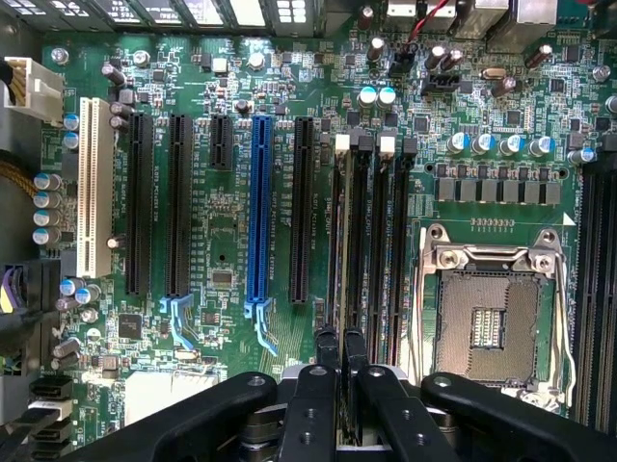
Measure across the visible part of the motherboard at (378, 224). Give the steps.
Actual span ≈ 26.7 cm
Endpoints: (51, 240), (579, 215)
Apparent span = √((579 - 51)² + (240 - 215)²) = 529 px
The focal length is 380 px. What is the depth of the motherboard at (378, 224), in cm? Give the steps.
Depth = focal length × actual span / apparent span = 380 × 26.7 / 529 = 19.2 cm
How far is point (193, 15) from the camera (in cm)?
17.7
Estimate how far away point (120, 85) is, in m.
0.191
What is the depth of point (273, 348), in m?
0.181
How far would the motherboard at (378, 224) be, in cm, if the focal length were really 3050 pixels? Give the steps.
Depth = focal length × actual span / apparent span = 3050 × 26.7 / 529 = 153.9 cm
